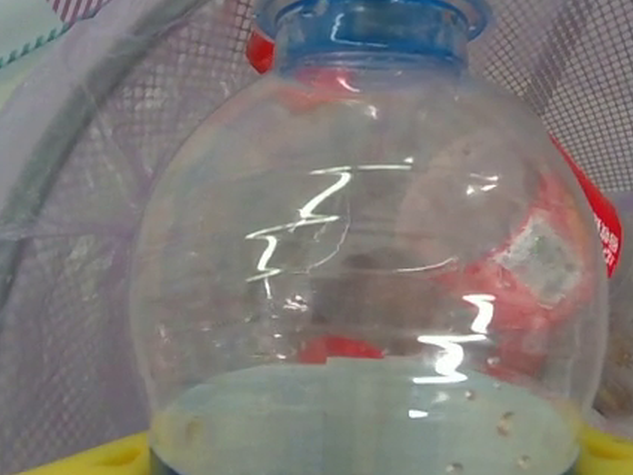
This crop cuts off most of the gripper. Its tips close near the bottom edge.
From the lens, the blue-capped bottle @ (369,299) is about 7.0 cm away.
In the left-right direction, the blue-capped bottle @ (369,299) is displaced from the claw by 0.1 cm right.
